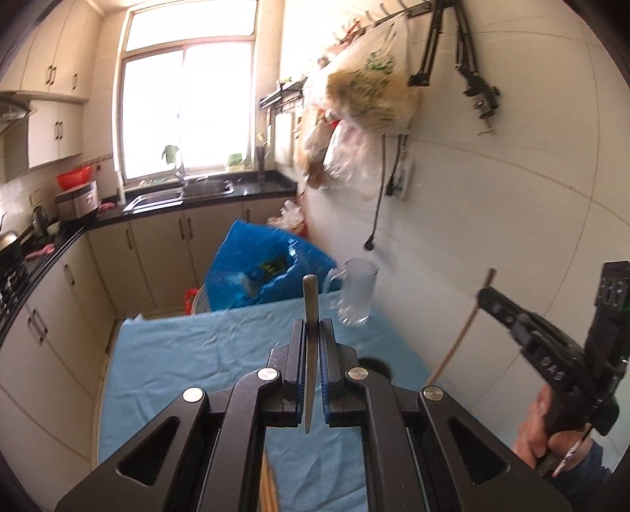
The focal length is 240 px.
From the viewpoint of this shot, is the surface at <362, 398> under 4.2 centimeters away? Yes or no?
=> No
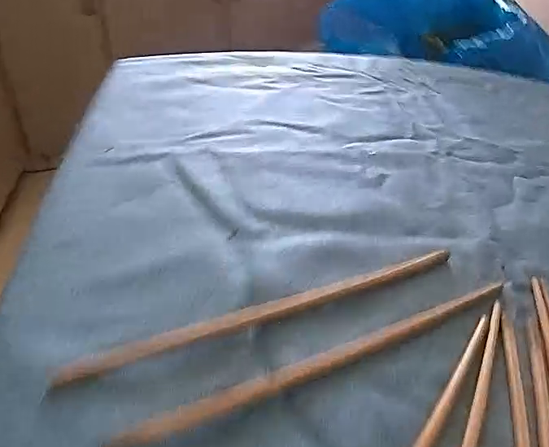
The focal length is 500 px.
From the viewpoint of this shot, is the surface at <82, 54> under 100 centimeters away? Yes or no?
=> No
